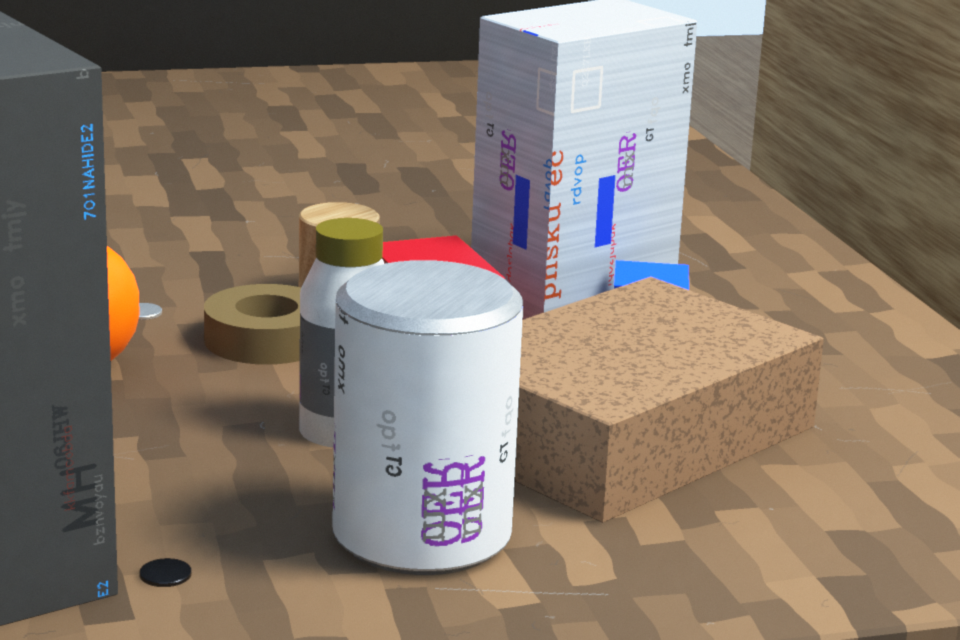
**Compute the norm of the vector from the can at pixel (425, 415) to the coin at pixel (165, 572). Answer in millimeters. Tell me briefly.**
Somewhere around 123 mm.

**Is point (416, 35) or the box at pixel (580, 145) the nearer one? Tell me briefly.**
Looks like the box at pixel (580, 145).

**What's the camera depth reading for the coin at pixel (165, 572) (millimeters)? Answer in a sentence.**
That's 785 mm.

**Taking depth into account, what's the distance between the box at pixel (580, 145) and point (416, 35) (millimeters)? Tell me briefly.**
Around 580 mm, point to point.

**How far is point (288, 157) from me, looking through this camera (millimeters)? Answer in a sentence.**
It's 1315 mm away.

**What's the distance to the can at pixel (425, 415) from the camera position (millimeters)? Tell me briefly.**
Approximately 765 mm.

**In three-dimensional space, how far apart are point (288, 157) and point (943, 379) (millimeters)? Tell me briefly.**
approx 496 mm

